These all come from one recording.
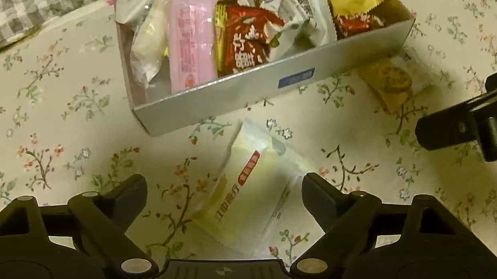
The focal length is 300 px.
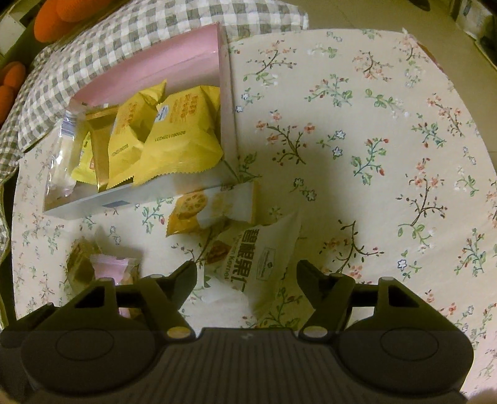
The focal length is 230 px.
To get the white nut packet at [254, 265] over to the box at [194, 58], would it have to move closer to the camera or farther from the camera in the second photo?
Farther.
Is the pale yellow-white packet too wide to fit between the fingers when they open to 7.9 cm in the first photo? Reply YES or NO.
NO.
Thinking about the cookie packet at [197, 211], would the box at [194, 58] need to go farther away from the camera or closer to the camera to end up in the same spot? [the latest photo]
Closer.
